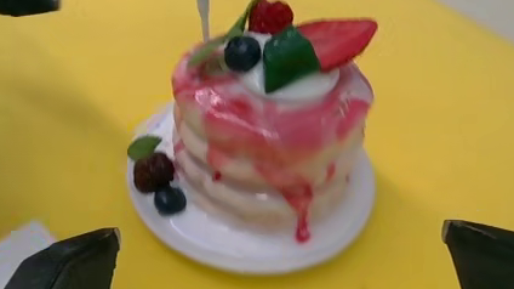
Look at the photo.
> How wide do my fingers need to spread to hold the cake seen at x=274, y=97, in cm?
I'd put it at 7.8 cm.
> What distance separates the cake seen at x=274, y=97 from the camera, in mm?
173 mm from the camera.
